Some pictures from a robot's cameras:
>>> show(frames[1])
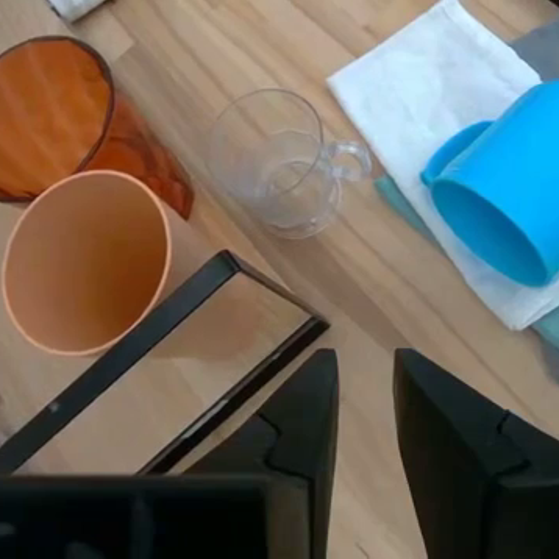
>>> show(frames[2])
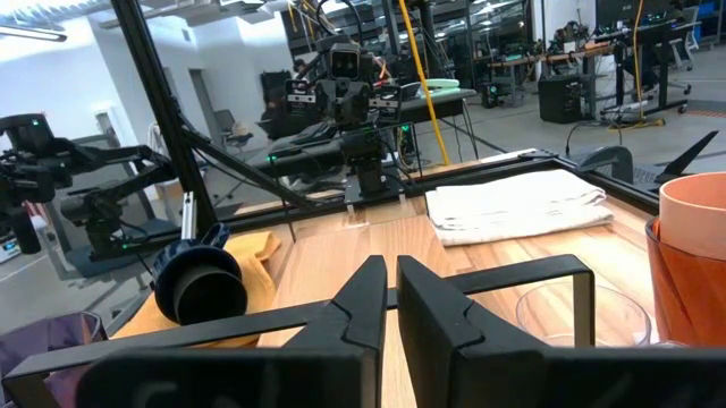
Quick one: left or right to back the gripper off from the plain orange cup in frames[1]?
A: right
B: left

A

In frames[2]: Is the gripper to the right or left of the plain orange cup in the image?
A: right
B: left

B

